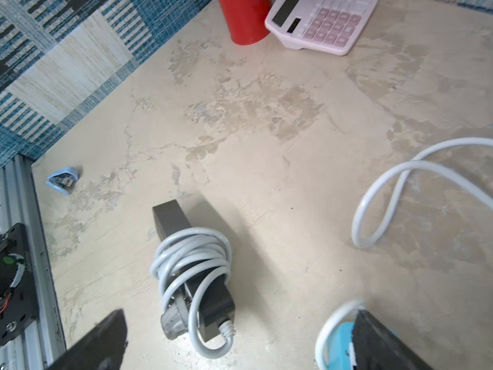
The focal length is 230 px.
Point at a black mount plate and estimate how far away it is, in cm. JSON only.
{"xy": [19, 315], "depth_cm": 36.2}
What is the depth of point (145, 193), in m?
0.386
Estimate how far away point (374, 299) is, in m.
0.230
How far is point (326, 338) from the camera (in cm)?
21.0
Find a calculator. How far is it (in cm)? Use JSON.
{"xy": [314, 19], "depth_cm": 38.0}
